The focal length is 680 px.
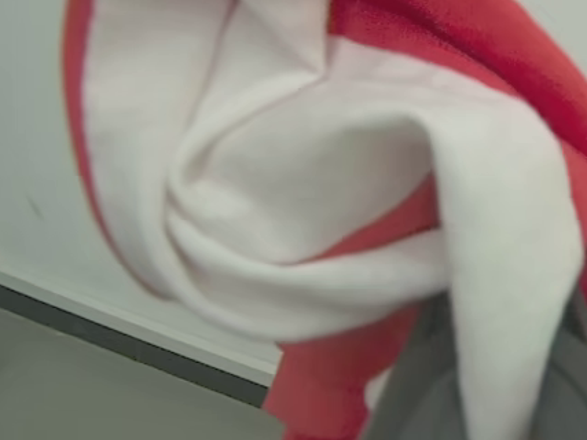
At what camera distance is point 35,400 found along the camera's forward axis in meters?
0.959

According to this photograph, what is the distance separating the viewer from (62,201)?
99.7 cm

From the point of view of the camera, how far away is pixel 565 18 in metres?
0.514

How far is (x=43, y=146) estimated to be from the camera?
0.984m

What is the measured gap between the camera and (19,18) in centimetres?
92.1

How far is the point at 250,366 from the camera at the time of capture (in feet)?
2.943

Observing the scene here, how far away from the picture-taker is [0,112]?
100.8 cm

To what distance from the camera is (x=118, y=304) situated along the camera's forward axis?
1012mm
